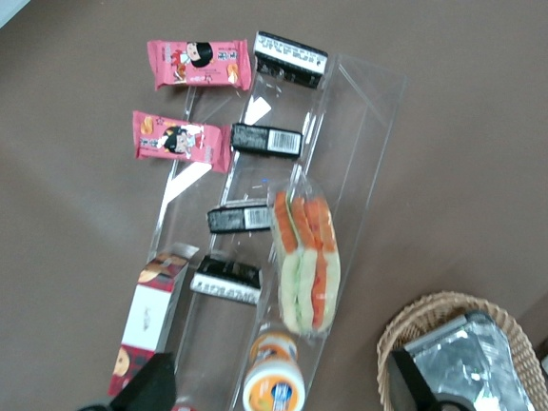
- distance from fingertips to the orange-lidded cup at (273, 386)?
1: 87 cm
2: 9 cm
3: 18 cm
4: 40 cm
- 3
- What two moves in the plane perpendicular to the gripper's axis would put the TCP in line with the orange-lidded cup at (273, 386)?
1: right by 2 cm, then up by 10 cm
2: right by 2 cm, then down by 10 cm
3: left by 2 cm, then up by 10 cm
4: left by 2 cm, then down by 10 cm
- 4
